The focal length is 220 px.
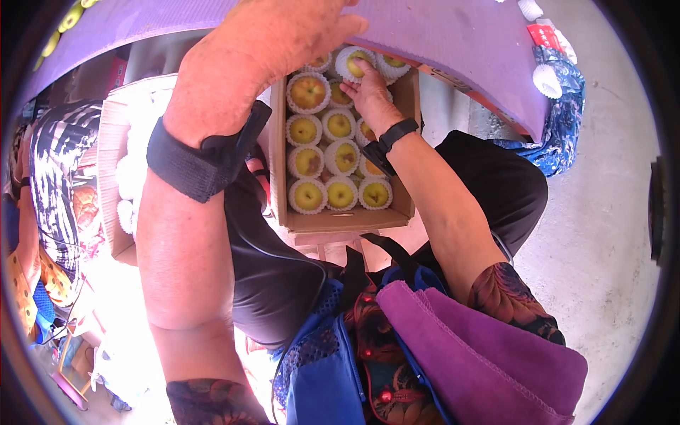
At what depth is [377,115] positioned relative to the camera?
314 millimetres

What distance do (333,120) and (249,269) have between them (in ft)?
1.238

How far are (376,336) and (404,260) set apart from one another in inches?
7.65

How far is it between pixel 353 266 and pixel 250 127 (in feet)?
0.817

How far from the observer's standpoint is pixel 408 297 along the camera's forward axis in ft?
0.609

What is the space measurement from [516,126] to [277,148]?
1.543ft

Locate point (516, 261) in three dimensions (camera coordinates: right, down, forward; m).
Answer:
(0.545, 0.152, 0.463)

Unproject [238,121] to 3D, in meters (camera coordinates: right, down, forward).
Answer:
(-0.046, -0.044, 0.093)

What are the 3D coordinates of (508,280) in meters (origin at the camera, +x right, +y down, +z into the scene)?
(0.172, 0.069, 0.154)

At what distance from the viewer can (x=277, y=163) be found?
1.227 feet

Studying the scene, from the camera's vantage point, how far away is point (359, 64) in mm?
326

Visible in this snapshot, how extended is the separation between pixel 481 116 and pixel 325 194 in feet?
2.248

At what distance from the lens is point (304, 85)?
0.358 meters

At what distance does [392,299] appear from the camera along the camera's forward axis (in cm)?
18.8

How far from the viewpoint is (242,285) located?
20.2 centimetres

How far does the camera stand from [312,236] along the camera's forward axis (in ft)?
2.164

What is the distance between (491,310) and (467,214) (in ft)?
0.426

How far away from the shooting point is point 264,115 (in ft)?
0.505
